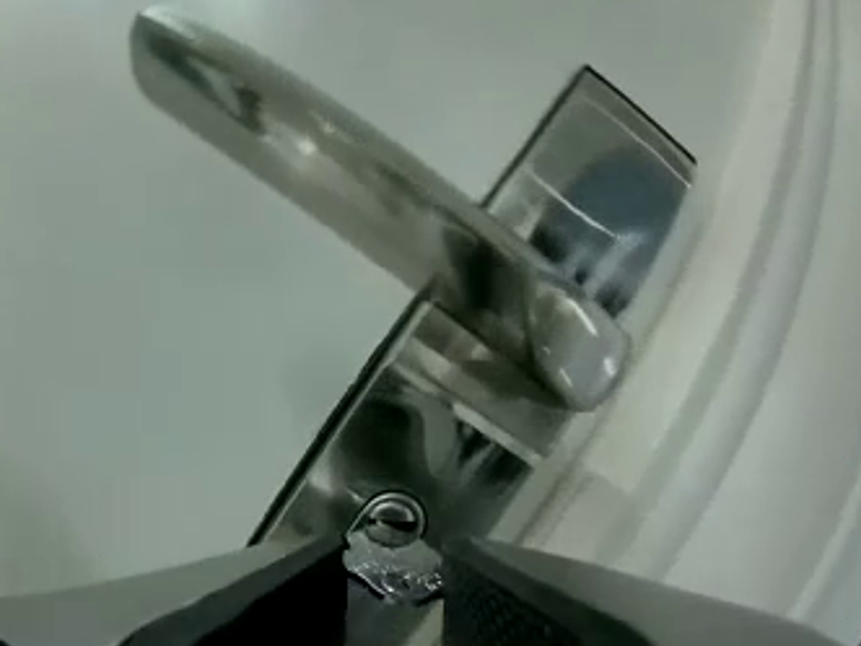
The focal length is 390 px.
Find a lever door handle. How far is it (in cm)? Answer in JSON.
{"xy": [304, 143], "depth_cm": 6.7}
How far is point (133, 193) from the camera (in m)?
0.131
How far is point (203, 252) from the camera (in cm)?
13.4
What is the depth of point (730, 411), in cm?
11.1
